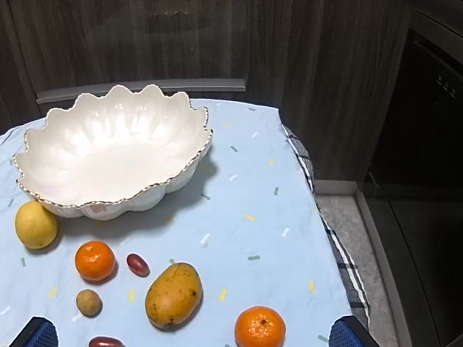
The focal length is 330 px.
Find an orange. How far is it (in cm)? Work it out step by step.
Location: (258, 331)
Opposite edges: (234, 331), (285, 331)
Size in the image = 285 - 234 = 51 px
Actual size ~ 4.6 cm
Depth = focal length * actual size / size in the image = 330 * 4.6 / 51 = 29.8 cm
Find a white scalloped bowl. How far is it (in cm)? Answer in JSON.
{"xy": [106, 156], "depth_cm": 50.2}
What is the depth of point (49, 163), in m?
0.472
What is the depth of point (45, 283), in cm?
35.7
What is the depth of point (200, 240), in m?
0.391
